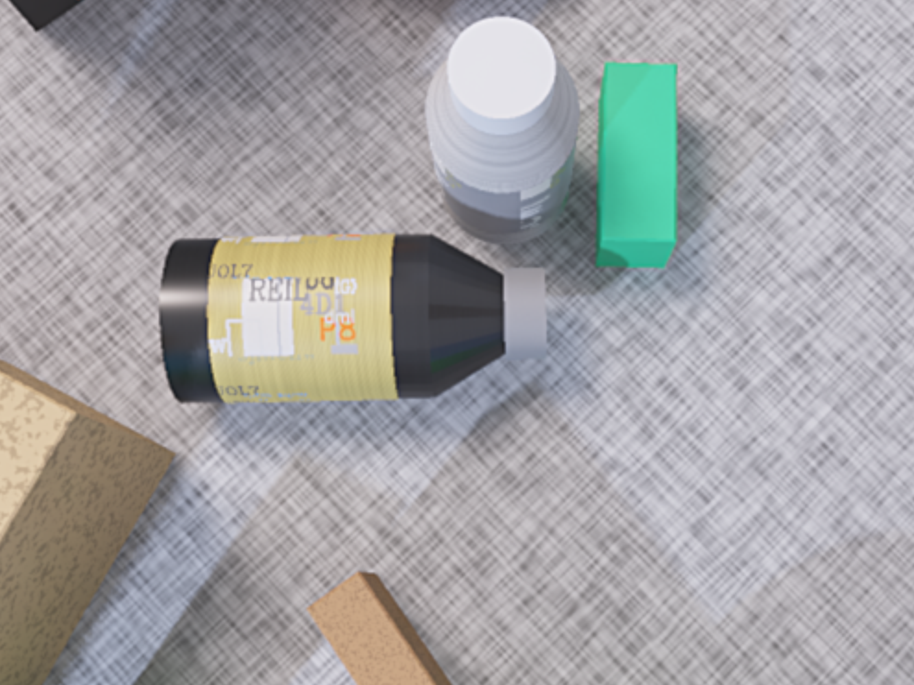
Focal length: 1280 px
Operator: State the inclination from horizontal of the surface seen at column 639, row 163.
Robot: 0°.
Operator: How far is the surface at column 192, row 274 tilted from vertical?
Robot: 69°.
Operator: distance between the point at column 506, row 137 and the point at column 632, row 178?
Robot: 6 cm.
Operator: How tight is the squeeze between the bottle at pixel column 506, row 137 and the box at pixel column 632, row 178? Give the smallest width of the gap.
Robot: 1 cm.
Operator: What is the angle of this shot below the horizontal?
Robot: 79°.
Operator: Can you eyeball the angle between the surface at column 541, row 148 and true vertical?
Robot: 27°.
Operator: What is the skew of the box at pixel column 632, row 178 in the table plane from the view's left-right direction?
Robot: 88°.
